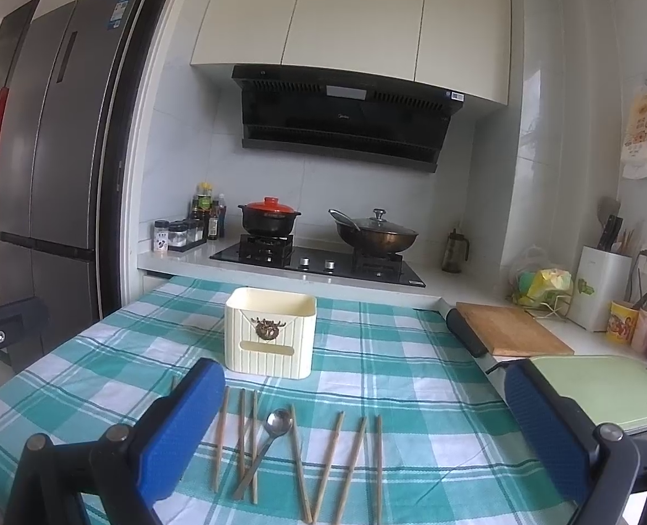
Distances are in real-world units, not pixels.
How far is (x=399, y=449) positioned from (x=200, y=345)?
0.443 metres

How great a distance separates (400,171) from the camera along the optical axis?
1523 millimetres

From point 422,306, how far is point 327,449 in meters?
0.698

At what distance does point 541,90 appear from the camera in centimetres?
94.0

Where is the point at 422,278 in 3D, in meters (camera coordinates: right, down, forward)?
(0.371, 0.061, 1.243)

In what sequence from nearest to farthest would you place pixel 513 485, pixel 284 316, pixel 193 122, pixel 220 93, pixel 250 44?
pixel 513 485
pixel 284 316
pixel 250 44
pixel 193 122
pixel 220 93

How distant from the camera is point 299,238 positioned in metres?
1.612

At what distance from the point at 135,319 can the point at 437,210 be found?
1349 mm

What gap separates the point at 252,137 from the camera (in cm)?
144.4

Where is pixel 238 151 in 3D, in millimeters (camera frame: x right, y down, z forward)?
(-421, -532, 1552)

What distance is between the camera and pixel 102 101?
0.913 m

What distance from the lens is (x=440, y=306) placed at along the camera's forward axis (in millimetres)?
1006

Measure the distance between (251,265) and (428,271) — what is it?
2.406ft

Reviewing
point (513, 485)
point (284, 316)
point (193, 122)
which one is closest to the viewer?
point (513, 485)

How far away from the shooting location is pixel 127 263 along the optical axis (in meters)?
1.013

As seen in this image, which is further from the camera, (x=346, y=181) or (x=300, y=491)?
(x=346, y=181)

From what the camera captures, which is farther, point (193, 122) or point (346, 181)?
point (346, 181)

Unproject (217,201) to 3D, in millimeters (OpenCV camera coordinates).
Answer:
(-488, -276, 1483)

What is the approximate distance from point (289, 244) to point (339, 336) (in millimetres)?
672

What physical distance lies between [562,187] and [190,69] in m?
1.497

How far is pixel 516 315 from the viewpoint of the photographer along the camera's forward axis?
32.34 inches

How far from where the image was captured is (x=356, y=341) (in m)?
0.786

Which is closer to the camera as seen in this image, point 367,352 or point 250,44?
point 367,352
